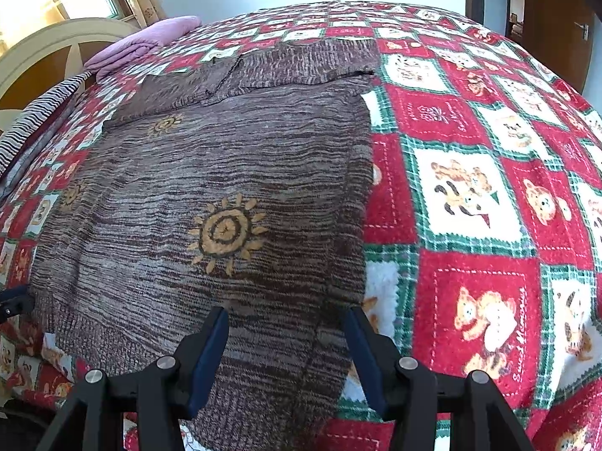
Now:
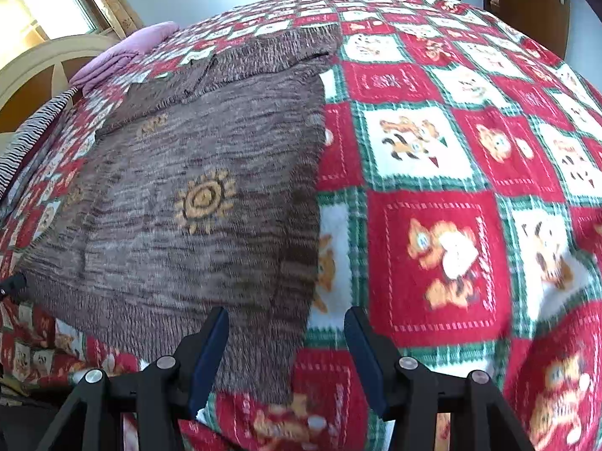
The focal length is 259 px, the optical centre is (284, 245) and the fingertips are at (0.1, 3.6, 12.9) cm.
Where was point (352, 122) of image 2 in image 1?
[402, 161]
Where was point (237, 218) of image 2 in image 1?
[267, 263]
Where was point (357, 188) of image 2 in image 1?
[410, 246]
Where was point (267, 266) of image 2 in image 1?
[301, 328]
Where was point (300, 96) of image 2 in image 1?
[342, 118]
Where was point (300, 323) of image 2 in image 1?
[333, 395]
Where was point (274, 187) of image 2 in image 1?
[313, 230]
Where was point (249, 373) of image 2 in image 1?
[269, 439]
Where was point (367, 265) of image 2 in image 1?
[411, 336]
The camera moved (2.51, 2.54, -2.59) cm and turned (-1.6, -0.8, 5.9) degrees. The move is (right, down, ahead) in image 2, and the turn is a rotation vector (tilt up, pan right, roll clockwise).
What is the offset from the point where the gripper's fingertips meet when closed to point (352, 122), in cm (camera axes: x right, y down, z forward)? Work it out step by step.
In image 1: (402, 161)
Lens distortion: too large to triangulate
Depth ≈ 18.8 cm
Right of the camera ≈ 5.5 cm
Down from the camera ≈ -9.9 cm
From the fingertips = (right, down, depth) - fingertips = (5.5, -9.9, 18.8) - (0.1, 3.6, 12.9) = (5.4, -13.5, 5.9) cm
If I closed now, would that point be between the fingertips? no
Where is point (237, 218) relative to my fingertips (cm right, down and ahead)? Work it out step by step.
In image 1: (267, 263)
Lens distortion: small
Corrected for the turn = (267, 263) rotated by (1.6, 0.8, -5.9) degrees = (272, 257)
Shift in y = 257 - 218 = 39 px
Pixels from centre = 257 - 245 = 12 px
Depth = (focal length × move down - pixels from centre × move ahead) / shift = (259 × 2.54 - 12 × (-2.59)) / 39 = (657.86 - (-31.08)) / 39 = 688.94 / 39 = 17.7 cm
Right of the camera = (x - centre x) × depth / focal length = (237 - 284) × 17.7 / 259 = -3.2 cm
Down from the camera = (y - centre y) × depth / focal length = (218 - 245) × 17.7 / 259 = -1.8 cm
From the fingertips = (right, down, depth) - fingertips = (-3.2, -1.8, 17.7) - (0.1, 3.6, 12.9) = (-3.3, -5.4, 4.8) cm
If I closed now, would that point be between the fingertips? no
